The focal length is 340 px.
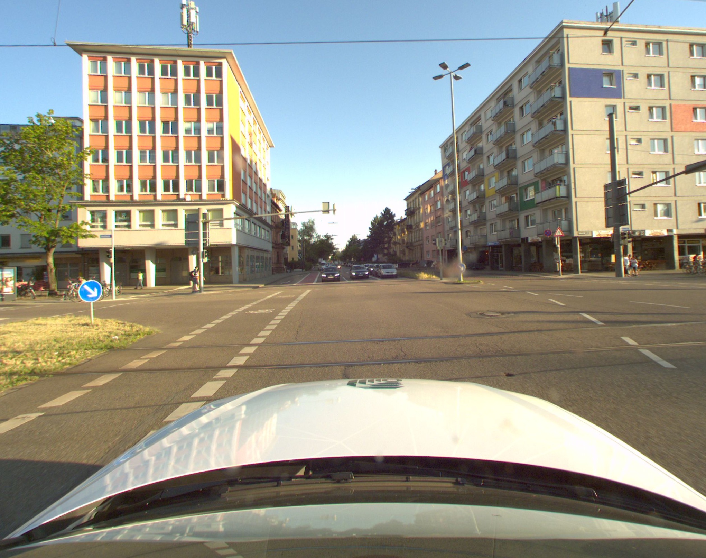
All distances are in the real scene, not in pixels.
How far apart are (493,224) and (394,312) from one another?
35.7m

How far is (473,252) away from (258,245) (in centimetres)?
2977

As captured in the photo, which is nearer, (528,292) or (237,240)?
(528,292)

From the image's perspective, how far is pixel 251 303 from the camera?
12480 mm

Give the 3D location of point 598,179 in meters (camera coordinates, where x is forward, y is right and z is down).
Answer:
(26.50, 20.64, -8.26)

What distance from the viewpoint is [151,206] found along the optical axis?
32.2 meters

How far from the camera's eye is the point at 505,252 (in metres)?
37.9

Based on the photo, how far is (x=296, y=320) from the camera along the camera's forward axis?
8350 mm

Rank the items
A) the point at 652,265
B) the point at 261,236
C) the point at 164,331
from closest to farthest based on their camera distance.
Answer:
1. the point at 164,331
2. the point at 652,265
3. the point at 261,236

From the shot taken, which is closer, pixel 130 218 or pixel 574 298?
pixel 574 298

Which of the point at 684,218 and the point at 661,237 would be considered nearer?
the point at 684,218

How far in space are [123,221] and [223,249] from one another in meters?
10.4

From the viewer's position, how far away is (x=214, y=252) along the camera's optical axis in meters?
39.4

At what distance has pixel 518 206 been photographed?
33943 mm

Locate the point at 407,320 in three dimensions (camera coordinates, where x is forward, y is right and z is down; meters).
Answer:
(7.93, 1.30, 0.95)

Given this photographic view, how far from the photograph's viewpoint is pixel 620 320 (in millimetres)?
6706

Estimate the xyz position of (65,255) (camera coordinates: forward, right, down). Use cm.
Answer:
(3806, -3117, -263)

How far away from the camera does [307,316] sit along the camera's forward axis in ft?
29.7

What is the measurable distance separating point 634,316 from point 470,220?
128 feet

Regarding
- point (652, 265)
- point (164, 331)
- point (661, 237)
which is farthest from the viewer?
point (661, 237)

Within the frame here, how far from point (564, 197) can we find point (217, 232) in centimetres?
3144

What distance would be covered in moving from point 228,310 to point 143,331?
308 centimetres

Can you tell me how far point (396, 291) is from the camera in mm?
14573
